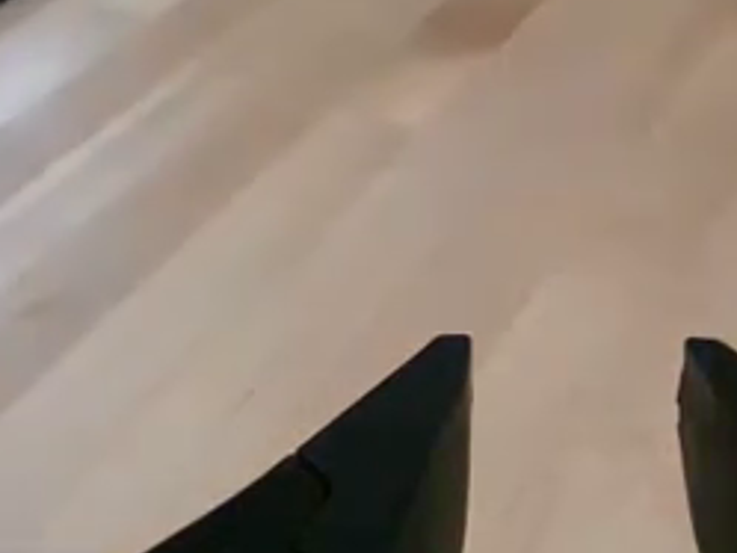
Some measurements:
### Give the depth of point (57,400) relative to the camera. Answer in meters. Just the number.
0.359

### Give the depth of point (371,137) relative to the camera. Answer in meters. Just the number.
0.434

### Give the depth of point (717,4) relative to the camera. Answer in meters. Just the number.
0.465

### Give the depth of point (427,279) relative to the camera. Answer in meters. Just the number.
0.369

